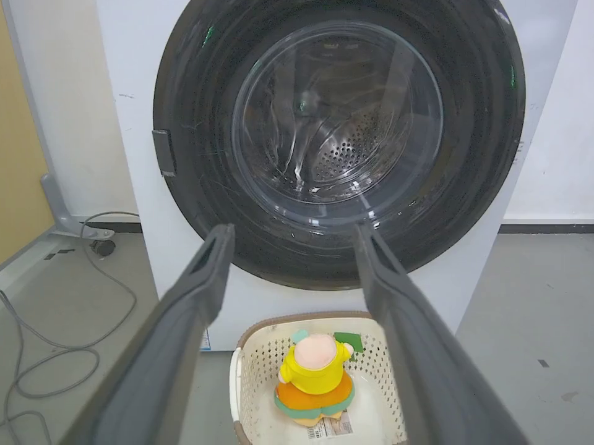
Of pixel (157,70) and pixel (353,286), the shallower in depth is pixel (157,70).
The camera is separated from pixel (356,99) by 44.8 centimetres.
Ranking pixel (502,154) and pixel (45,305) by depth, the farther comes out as pixel (45,305).
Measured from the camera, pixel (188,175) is 42.7 centimetres away.
